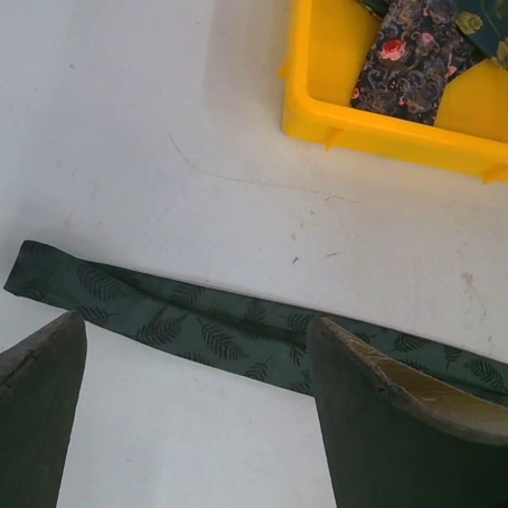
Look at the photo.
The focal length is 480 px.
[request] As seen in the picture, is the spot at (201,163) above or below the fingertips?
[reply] Above.
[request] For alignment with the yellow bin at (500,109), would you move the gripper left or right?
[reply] Right.
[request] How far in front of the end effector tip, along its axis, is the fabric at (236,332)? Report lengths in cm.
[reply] 10.1 centimeters.
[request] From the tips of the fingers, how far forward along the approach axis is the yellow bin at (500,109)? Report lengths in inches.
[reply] 12.3 inches.
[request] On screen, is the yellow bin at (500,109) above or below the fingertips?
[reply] Above.
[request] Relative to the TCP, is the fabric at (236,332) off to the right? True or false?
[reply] True.
